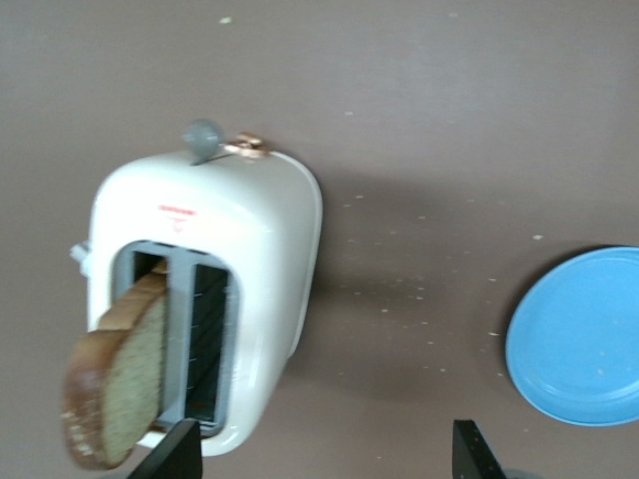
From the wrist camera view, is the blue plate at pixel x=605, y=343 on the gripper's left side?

No.

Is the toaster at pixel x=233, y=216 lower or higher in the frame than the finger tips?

Higher.

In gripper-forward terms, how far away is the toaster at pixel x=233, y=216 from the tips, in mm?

105

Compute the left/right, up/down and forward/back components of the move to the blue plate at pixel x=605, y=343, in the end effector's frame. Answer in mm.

270 to the right, 40 down, 274 forward

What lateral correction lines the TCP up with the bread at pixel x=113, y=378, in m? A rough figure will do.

0.13 to the left

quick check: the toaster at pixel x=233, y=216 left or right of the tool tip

left

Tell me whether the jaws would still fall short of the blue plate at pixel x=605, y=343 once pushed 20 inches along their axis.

No.

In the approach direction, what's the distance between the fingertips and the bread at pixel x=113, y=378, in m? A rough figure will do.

0.07

